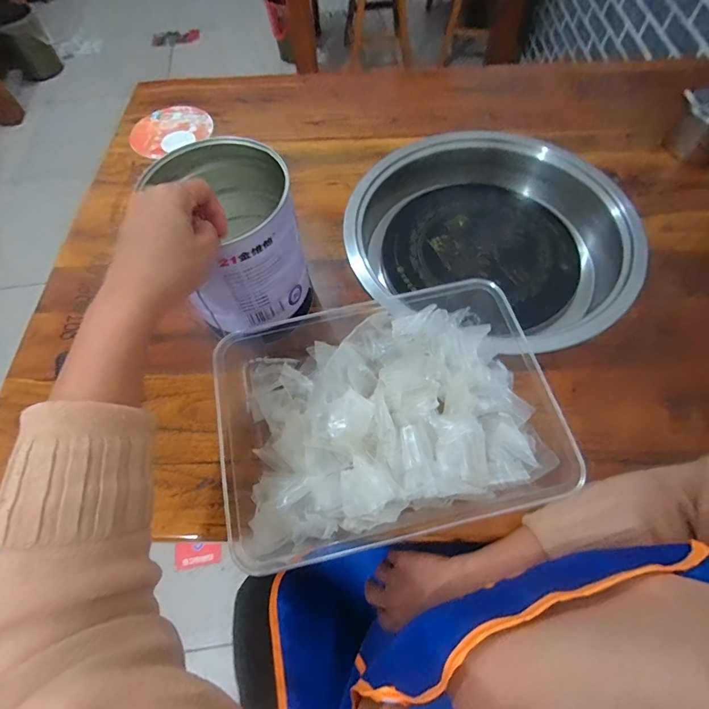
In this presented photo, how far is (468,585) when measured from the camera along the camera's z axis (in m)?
0.33

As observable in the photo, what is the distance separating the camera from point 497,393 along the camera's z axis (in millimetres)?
405

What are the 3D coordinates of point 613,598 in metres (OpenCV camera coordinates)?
(0.143, 0.135, 0.223)

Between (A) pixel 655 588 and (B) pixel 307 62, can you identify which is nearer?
(A) pixel 655 588

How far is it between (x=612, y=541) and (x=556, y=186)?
1.735 feet

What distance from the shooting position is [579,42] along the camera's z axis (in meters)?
1.51

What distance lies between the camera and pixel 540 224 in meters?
0.62

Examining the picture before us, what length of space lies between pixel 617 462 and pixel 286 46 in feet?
8.62

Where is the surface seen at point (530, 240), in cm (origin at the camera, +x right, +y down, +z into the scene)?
(26.0, -16.8, 59.5)

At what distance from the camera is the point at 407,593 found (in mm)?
375

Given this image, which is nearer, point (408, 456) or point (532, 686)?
point (532, 686)

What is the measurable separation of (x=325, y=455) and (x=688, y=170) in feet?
2.14

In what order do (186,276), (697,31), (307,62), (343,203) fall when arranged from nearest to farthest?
(186,276) < (343,203) < (697,31) < (307,62)

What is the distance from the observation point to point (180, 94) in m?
0.74

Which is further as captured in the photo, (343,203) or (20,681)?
(343,203)

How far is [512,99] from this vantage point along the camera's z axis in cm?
72.3

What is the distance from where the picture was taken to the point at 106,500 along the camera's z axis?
231 millimetres

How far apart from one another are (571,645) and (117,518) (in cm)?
25.2

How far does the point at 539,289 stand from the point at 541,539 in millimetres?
347

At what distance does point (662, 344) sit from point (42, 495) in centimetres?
58.8

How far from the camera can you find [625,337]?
0.47 metres

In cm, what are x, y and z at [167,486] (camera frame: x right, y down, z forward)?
(-18.9, 13.4, 40.8)

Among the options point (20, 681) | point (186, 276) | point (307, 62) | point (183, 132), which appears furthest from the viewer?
point (307, 62)
